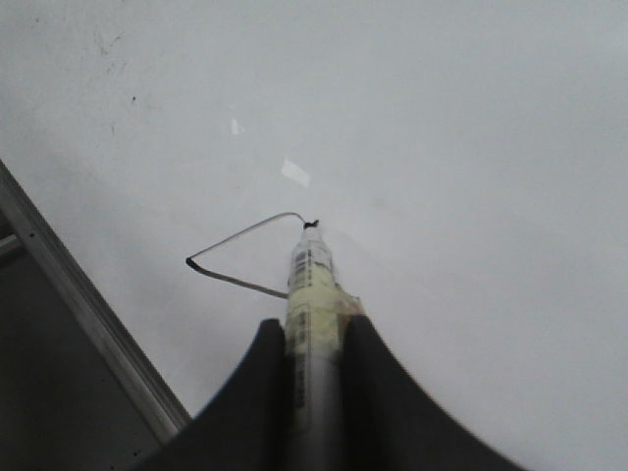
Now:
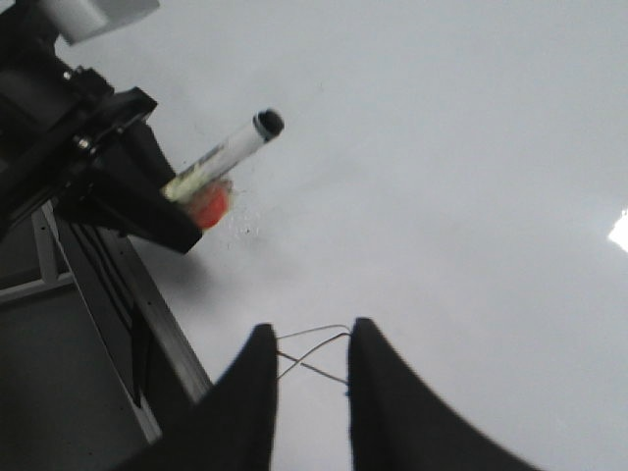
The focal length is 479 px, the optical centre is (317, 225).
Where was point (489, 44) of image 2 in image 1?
out of view
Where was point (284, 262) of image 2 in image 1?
[191, 133]
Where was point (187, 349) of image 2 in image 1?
[88, 287]
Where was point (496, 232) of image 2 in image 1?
out of view
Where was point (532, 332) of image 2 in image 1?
[609, 151]
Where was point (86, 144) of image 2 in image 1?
out of view
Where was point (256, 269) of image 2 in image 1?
[156, 152]
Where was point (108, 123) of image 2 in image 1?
out of view
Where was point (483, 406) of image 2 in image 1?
[533, 294]
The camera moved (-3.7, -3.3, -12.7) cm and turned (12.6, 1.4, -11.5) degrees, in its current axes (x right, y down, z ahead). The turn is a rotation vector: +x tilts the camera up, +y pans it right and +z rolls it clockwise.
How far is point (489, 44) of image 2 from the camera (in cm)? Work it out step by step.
Same point in image 1: out of view, so can't triangulate
Depth by eye ≈ 36.0 cm
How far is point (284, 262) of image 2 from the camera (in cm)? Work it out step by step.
Same point in image 1: (191, 133)
Lens distortion: small
Corrected for the turn = (191, 133) rotated by (-12.6, -1.4, 11.5) degrees = (192, 215)
Shift in x = 192 − 284 = -92 px
Pixels from centre = 192 − 317 = -125 px
Depth = (focal length × move right − pixels from centre × move ahead) / shift = (479 × (-3.7) − (-125) × (-12.7)) / (-92) = (-1772.3 − 1587.5) / (-92) = -3359.8 / (-92) = 36.5 cm
